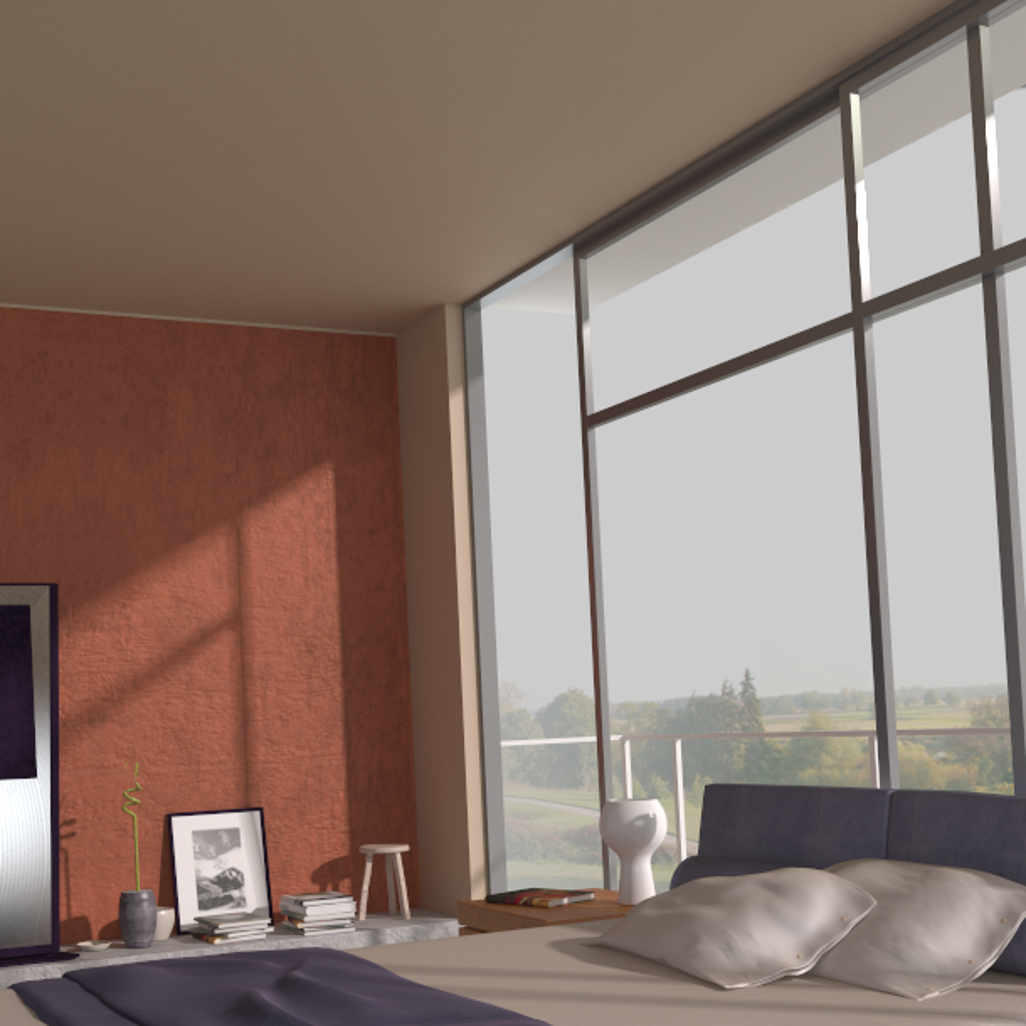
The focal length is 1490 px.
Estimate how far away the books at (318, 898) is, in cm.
679.5
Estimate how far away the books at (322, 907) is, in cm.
678.8
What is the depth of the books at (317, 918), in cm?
678.7
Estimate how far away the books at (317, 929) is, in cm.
678.3
